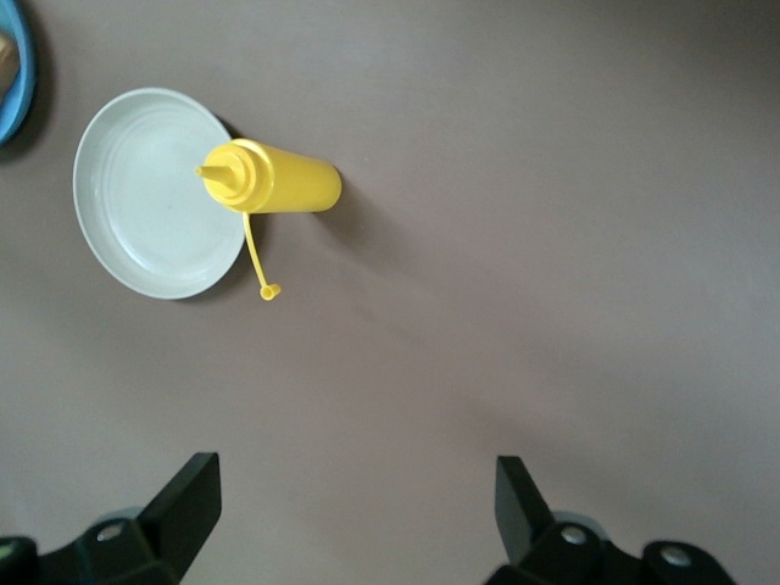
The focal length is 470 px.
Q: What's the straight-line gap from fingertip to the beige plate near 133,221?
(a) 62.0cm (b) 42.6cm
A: b
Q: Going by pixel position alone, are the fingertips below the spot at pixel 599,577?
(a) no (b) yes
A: a
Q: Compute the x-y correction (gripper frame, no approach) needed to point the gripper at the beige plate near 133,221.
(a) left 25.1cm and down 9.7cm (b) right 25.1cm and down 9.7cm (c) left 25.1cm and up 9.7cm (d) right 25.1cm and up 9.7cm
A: c
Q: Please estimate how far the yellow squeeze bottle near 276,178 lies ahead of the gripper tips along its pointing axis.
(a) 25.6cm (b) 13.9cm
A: b
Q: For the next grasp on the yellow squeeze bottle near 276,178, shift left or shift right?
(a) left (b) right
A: a
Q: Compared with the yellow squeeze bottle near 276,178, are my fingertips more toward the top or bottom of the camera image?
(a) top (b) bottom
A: b
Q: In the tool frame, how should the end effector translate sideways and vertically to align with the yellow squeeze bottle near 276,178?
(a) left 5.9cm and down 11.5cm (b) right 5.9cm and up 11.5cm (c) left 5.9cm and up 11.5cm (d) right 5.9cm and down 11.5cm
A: c
